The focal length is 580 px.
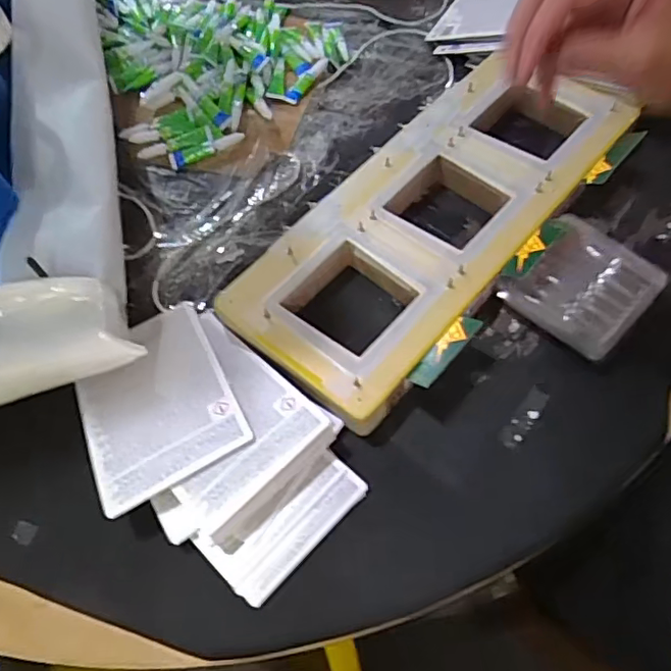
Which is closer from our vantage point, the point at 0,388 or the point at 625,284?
the point at 0,388

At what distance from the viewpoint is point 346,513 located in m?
0.431

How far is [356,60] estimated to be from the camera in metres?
0.689

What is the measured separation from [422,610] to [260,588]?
114mm

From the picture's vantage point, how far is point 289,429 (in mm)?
427

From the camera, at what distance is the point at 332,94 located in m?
0.665

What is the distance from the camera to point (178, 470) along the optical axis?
41.8cm

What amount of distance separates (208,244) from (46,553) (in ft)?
0.976

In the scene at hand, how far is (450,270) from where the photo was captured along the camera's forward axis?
0.489 metres

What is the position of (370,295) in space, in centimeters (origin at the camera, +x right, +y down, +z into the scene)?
(3.2, -3.7, 52.9)

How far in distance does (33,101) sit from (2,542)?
0.388 metres

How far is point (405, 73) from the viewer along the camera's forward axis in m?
0.676

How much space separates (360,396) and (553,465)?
156mm

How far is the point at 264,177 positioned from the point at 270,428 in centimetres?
29.7

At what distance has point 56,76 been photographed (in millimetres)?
557

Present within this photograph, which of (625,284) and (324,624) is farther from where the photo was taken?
(625,284)

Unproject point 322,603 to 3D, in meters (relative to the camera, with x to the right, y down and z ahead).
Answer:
(-0.009, 0.186, 0.406)

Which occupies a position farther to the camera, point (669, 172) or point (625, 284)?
point (669, 172)

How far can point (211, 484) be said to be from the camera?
0.413 meters

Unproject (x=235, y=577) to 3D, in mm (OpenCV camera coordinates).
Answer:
(-70, 170, 408)

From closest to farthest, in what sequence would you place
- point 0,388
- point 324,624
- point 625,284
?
point 324,624, point 0,388, point 625,284

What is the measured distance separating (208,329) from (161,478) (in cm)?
14.2

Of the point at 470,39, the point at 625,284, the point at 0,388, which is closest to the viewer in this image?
the point at 0,388
